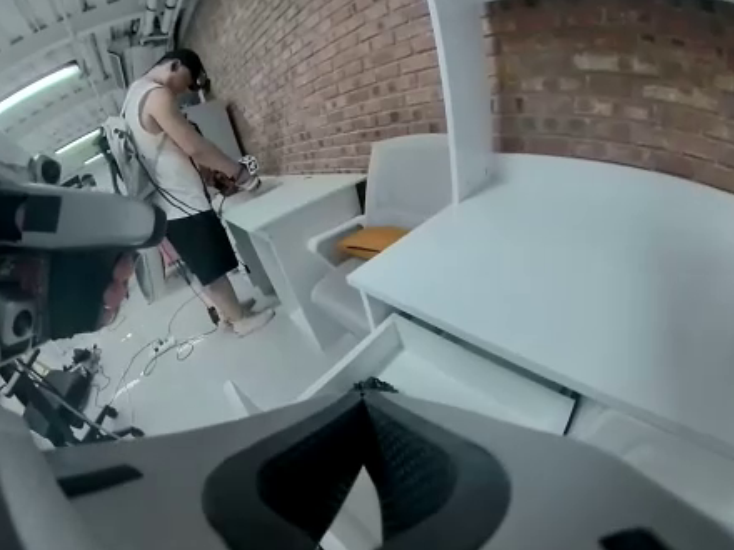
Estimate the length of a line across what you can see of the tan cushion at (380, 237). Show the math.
Real size: about 26.7 cm
Edges: (343, 253), (404, 228)
Size in the image = sqrt((404 - 343)^2 + (253 - 228)^2) = 66 px
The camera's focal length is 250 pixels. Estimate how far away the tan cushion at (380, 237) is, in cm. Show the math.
Distance = focal length * real size / size in the image = 250 * 26.7 / 66 = 101.1 cm
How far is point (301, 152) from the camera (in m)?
1.409
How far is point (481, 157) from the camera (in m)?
0.595
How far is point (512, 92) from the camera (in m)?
0.542
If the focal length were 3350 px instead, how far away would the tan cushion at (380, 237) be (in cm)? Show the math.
Distance = focal length * real size / size in the image = 3350 * 26.7 / 66 = 1355.2 cm
